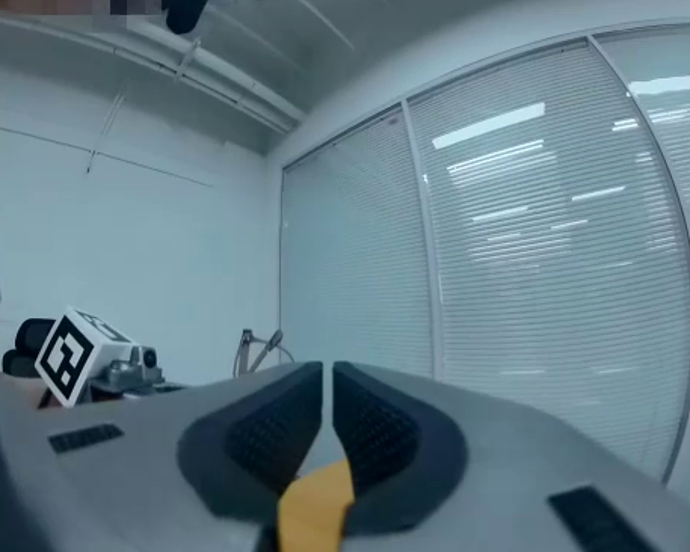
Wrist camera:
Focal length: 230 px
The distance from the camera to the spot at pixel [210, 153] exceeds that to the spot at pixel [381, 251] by 0.33 m.
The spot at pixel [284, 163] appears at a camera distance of 1.65 m.
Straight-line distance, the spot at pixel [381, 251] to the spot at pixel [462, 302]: 0.45 m.
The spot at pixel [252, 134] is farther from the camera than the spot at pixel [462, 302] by 0.88 m.
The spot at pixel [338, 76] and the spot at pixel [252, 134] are 0.95 m apart.
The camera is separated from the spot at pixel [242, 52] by 1.40 m.
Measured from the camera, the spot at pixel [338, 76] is 1.36 m away.
